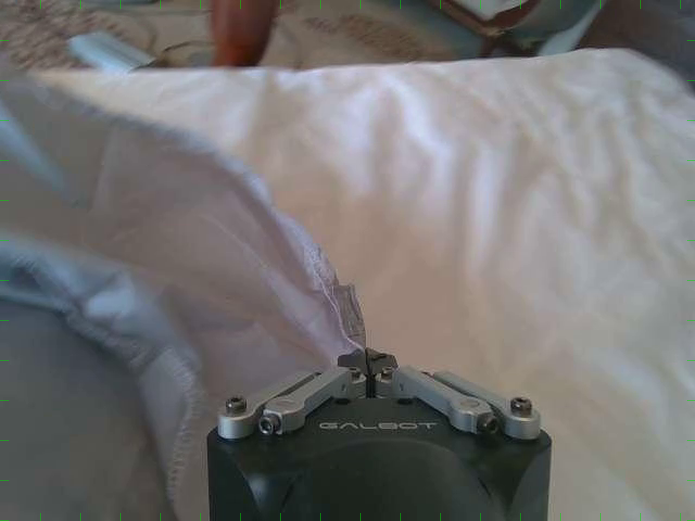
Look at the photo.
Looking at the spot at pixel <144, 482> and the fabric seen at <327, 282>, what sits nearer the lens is the spot at pixel <144, 482>.
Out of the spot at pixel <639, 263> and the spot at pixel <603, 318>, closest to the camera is the spot at pixel <603, 318>.
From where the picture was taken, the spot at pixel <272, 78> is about 48.2 centimetres away.
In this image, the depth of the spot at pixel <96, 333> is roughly 21.9 centimetres.
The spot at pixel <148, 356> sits 21.6 centimetres from the camera.
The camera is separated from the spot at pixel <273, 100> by 44.2 centimetres.
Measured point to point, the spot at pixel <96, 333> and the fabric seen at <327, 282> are 12.4 centimetres apart.
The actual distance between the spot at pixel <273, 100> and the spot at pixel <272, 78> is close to 5.8 centimetres.
